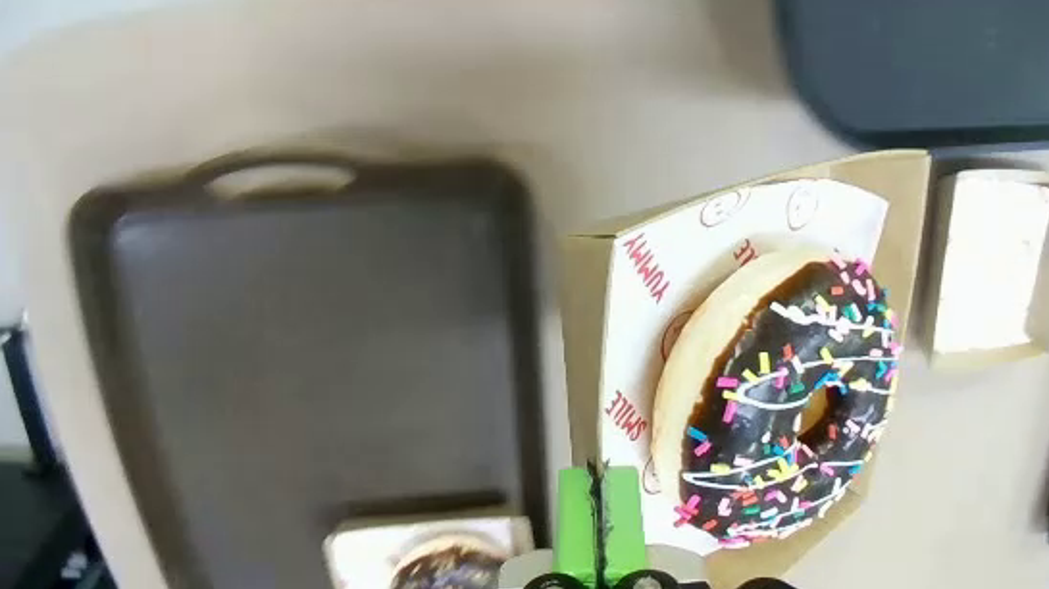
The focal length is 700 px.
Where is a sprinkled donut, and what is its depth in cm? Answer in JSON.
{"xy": [795, 333], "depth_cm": 16.6}
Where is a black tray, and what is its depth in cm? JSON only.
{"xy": [963, 6], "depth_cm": 30.4}
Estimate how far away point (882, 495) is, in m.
0.522
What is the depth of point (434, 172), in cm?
36.5
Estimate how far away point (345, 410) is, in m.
0.407
